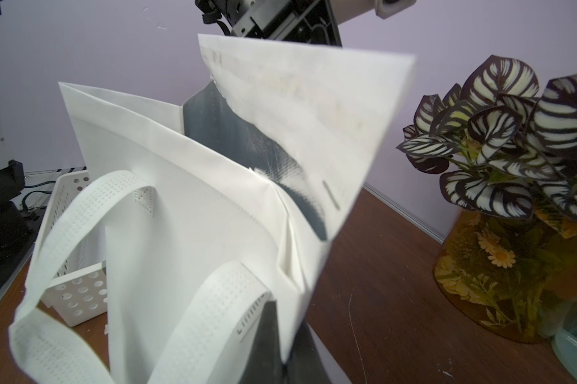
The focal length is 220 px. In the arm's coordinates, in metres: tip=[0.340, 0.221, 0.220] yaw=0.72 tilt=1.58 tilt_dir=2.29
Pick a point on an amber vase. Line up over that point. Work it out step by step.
Amber vase: at (506, 266)
Going straight down, the gripper lands at: (275, 314)
Gap right in the picture ≈ 0.275 m
Gap up in the picture ≈ 0.136 m
Picture right, in the arm's axes = (cos(yaw), sin(yaw)) = (cos(0.72), sin(0.72)) = (0.752, 0.659)
Picture up, in the arm's axes = (-sin(yaw), cos(yaw)) = (-0.659, 0.752)
Move = gap right × picture right + gap up × picture up = 0.275 × (0.752, 0.659) + 0.136 × (-0.659, 0.752) = (0.117, 0.283) m
New position = tip + move = (0.340, 0.221) + (0.117, 0.283) = (0.457, 0.504) m
Distance to move = √(0.117² + 0.283²) = 0.306 m
Lined up before moving (within 0.02 m)? 0.306 ≥ 0.02, so no
